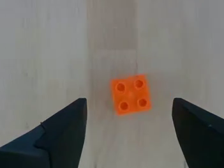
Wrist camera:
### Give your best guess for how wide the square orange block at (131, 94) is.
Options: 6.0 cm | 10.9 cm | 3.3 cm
3.3 cm

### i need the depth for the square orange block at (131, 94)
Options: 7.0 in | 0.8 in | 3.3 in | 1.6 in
7.0 in

